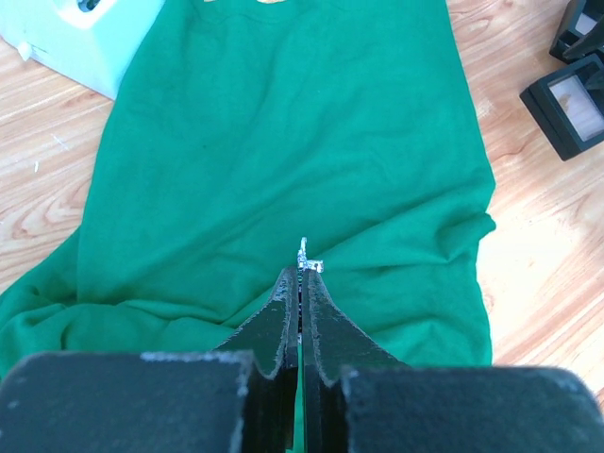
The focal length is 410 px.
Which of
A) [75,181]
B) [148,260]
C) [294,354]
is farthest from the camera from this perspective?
[75,181]

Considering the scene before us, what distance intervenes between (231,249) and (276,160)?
0.067 m

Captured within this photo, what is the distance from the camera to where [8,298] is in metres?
0.212

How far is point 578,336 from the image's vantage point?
0.983 ft

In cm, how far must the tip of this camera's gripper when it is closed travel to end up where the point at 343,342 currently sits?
6.6

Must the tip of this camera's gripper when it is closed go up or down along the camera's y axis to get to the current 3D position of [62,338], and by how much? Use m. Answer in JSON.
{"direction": "down", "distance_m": 0.033}

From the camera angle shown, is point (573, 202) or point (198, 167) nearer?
point (198, 167)

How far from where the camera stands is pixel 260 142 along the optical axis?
0.280 meters

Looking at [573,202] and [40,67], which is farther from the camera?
[573,202]

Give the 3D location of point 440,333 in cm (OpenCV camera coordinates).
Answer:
(9.3, 7.2, 27.2)

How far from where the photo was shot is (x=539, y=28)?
0.369 metres

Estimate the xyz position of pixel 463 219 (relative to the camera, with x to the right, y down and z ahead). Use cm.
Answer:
(11.9, -0.5, 29.7)

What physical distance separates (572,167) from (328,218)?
21.7 centimetres

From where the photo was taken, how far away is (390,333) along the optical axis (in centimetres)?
26.7

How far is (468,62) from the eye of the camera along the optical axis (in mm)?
348

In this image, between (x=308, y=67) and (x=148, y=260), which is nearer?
(x=148, y=260)

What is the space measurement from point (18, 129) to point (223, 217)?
0.157 m

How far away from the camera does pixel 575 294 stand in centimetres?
30.8

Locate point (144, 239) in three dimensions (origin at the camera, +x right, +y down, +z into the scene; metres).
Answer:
(-0.100, 0.008, 0.259)

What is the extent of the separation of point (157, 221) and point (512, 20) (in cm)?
35.5

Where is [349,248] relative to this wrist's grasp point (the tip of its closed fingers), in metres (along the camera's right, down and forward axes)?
(0.030, -0.005, 0.112)

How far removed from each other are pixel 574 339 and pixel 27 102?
43.1 cm

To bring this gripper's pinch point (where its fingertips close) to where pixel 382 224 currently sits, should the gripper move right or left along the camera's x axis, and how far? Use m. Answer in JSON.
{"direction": "right", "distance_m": 0.054}

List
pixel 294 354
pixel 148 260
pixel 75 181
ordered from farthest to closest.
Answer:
pixel 75 181
pixel 148 260
pixel 294 354

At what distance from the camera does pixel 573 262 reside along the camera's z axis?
31.4 centimetres

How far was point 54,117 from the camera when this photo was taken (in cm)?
28.6

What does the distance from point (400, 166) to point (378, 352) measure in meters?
0.248
